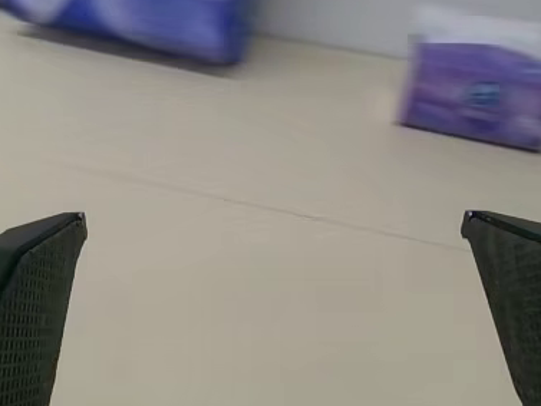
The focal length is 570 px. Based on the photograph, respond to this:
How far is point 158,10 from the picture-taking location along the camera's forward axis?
0.487 meters

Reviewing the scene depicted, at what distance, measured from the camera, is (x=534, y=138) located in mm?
461

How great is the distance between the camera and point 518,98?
447 mm

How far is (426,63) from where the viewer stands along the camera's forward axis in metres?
0.449

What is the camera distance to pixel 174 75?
49.9 cm

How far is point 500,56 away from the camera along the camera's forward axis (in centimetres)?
45.3

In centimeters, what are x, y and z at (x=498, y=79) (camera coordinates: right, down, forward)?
(17.4, -9.5, 44.5)

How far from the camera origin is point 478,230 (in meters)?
0.104

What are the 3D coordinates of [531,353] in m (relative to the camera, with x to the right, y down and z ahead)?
(0.038, 0.022, 0.088)

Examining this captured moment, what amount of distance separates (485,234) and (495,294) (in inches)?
0.40

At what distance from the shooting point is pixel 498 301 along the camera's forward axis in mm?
98

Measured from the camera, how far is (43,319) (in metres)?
0.080

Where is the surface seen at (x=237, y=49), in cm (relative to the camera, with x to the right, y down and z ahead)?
(-3.1, -14.3, 52.1)
